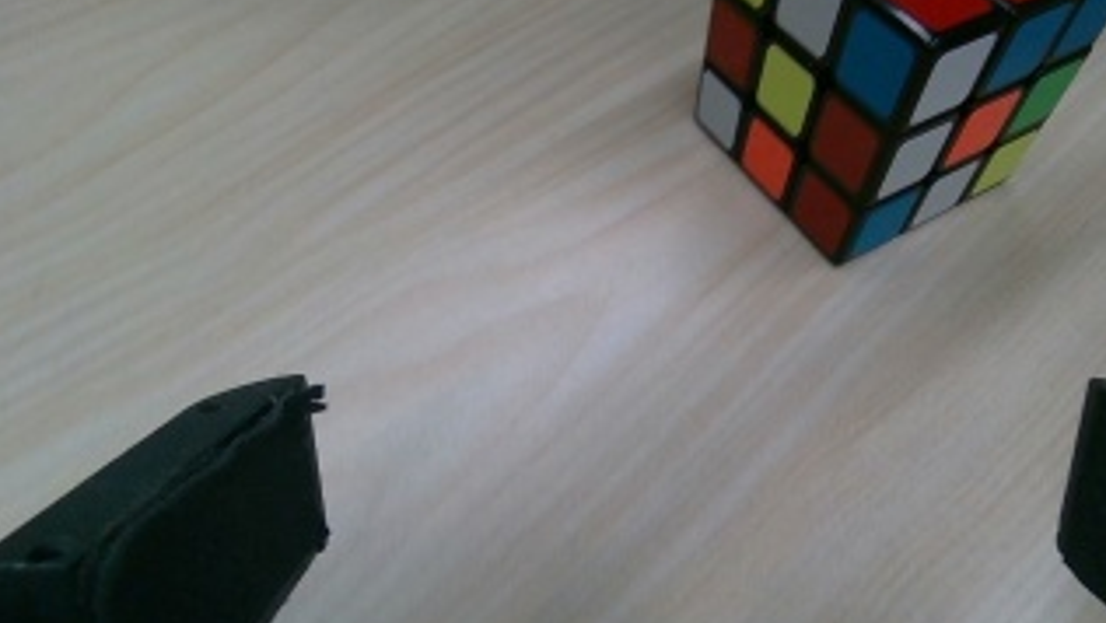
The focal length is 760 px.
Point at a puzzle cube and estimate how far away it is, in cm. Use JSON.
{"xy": [904, 75], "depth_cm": 12.9}
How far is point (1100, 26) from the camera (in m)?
0.15
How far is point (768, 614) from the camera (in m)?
0.13
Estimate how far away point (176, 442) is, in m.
0.07
